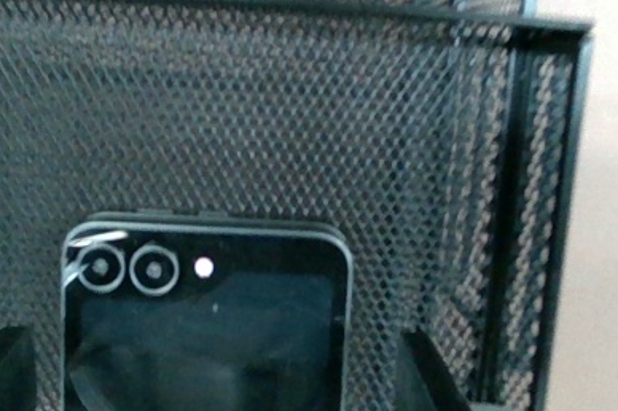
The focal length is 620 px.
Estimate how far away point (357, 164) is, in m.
0.283
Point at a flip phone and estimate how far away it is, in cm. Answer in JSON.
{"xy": [204, 375], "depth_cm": 15.2}
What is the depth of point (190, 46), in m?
0.277
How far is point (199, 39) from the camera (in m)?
0.277
